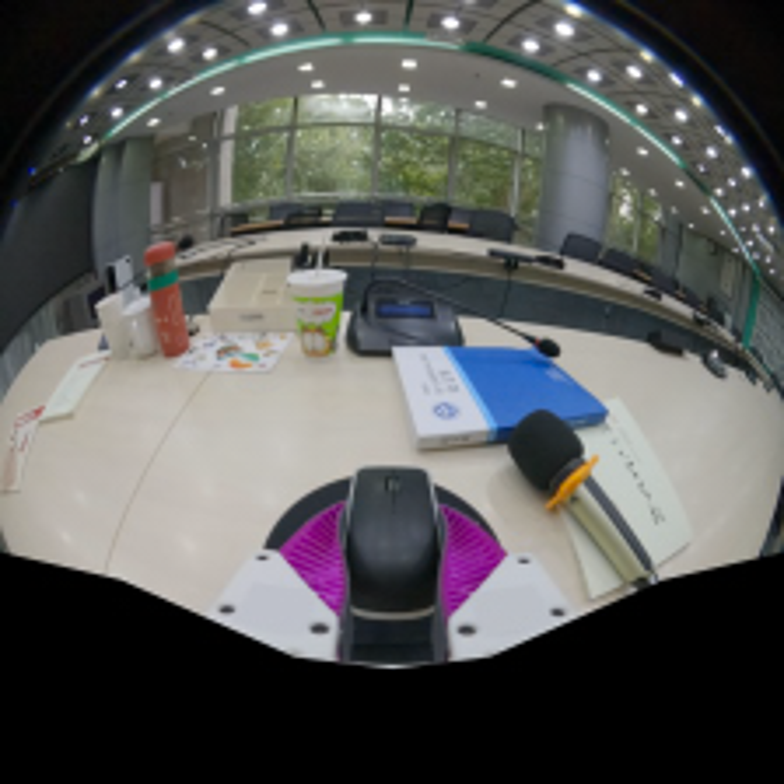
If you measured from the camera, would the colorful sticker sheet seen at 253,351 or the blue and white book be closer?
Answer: blue and white book
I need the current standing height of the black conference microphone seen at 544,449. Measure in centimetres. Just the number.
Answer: 7.3
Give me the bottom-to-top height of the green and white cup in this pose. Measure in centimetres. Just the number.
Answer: 13.5
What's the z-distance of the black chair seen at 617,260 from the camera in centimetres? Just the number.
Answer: 306.1
